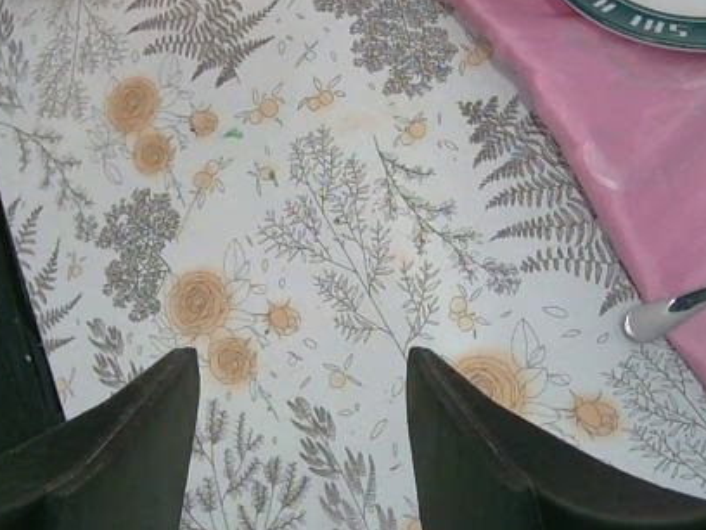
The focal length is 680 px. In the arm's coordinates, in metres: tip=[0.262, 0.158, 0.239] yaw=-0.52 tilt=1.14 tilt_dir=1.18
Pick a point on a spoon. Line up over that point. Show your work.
Spoon: at (649, 321)
Spot straight below the gripper: (419, 415)
Gap right in the picture ≈ 0.116 m
Gap up in the picture ≈ 0.043 m
Picture right, in the arm's axes = (cos(yaw), sin(yaw)) = (cos(-0.52), sin(-0.52)) = (0.868, -0.497)
Picture up, in the arm's axes = (-sin(yaw), cos(yaw)) = (0.497, 0.868)
Move = gap right · picture right + gap up · picture up = 0.116 · (0.868, -0.497) + 0.043 · (0.497, 0.868) = (0.122, -0.020) m
New position = tip + move = (0.262, 0.158) + (0.122, -0.020) = (0.384, 0.138) m
Distance to move = √(0.122² + (-0.020)²) = 0.124 m
Lined up before moving (within 0.02 m)? 0.124 ≥ 0.02, so no
